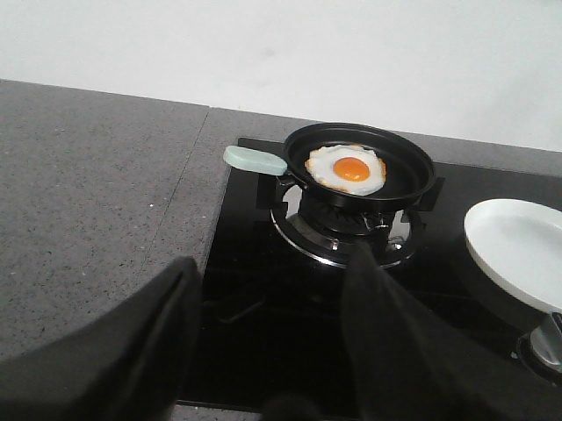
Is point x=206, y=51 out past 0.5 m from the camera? Yes.
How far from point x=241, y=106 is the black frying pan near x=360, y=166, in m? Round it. Approximately 0.33 m.
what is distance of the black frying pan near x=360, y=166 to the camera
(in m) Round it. Approximately 0.47 m.
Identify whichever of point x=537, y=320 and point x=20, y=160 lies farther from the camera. Point x=20, y=160.
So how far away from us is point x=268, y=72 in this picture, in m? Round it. Approximately 0.69 m.
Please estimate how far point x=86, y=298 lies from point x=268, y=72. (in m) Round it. Approximately 0.45 m.
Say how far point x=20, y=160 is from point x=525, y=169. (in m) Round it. Approximately 0.72 m.
